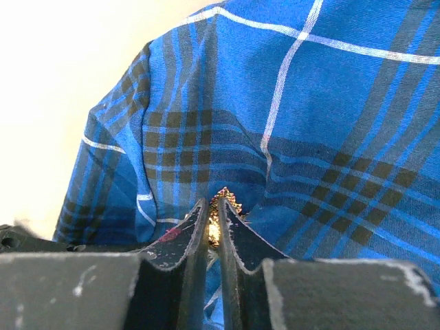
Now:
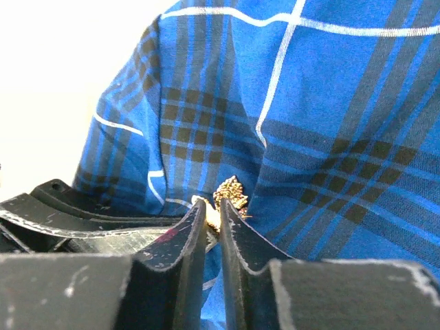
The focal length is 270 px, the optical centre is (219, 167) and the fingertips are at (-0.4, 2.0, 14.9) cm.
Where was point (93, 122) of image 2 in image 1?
[82, 145]
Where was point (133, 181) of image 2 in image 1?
[120, 208]
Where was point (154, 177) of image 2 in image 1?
[143, 200]
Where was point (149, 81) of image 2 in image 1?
[133, 106]
